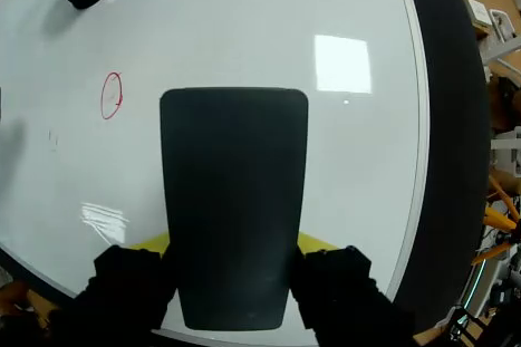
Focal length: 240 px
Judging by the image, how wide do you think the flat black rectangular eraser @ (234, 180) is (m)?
0.049 m

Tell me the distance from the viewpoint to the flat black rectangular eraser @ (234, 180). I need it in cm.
7.9 cm

